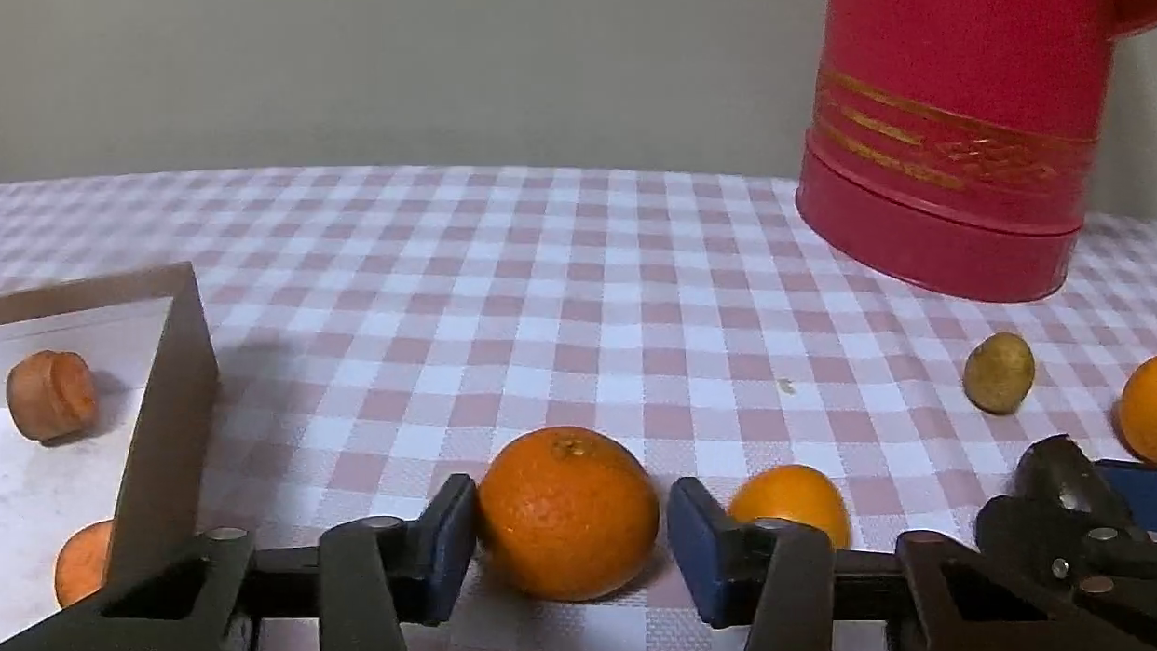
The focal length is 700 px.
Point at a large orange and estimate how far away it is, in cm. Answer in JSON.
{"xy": [567, 511], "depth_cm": 14.3}
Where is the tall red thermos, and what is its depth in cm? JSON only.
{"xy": [977, 53], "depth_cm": 22.8}
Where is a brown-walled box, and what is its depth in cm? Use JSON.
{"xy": [176, 390], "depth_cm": 16.8}
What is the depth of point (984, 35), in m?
0.223
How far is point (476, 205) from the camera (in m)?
0.338
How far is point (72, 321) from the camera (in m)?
0.188
